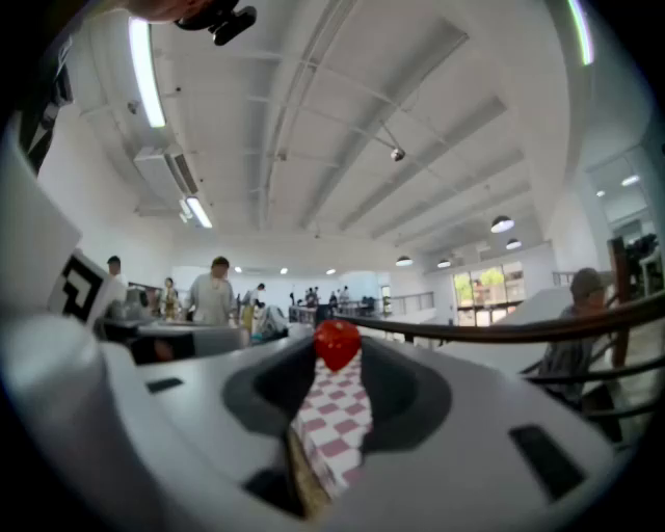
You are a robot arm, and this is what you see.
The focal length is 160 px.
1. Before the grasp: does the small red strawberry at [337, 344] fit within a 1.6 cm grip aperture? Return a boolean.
false
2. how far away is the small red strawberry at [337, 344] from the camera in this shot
around 3.2 in
